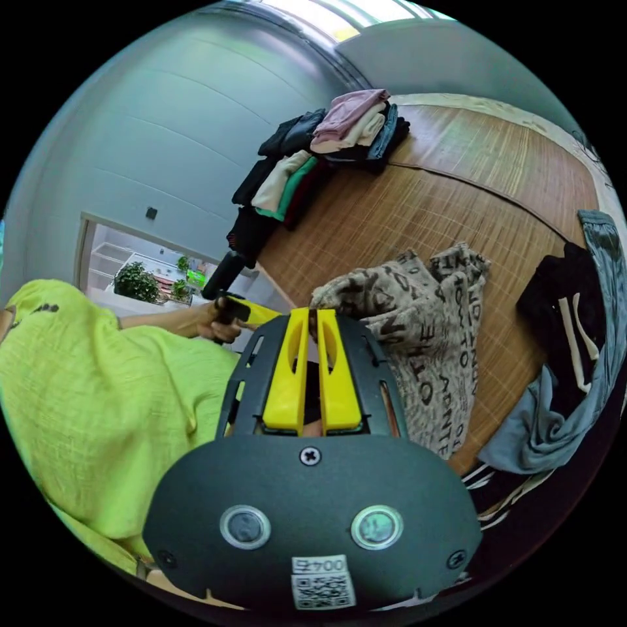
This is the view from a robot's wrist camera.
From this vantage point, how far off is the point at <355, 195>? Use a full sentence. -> The distance from the camera to the point at <355, 195> comes out to 70.5 cm.
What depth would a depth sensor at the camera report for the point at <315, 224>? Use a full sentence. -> The point at <315, 224> has a depth from the camera of 83.8 cm.
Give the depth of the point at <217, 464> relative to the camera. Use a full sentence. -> From the look of it, the point at <217, 464> is 4.1 cm from the camera.
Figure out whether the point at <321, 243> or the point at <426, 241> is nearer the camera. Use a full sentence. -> The point at <426, 241> and the point at <321, 243> differ in depth, and the closer of them is the point at <426, 241>.
